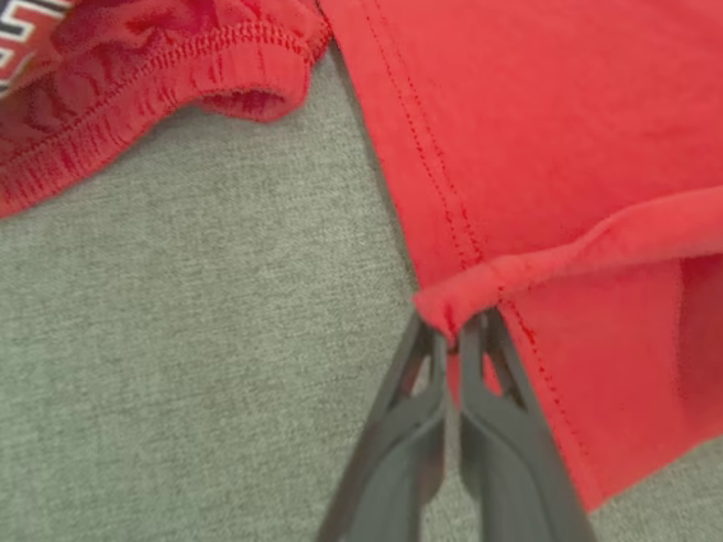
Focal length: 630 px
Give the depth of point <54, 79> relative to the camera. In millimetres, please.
156
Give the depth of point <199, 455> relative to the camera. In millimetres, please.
137
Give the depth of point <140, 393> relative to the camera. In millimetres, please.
141
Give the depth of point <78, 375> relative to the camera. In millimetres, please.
142
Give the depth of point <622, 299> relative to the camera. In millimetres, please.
143
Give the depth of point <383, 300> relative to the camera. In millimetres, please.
147
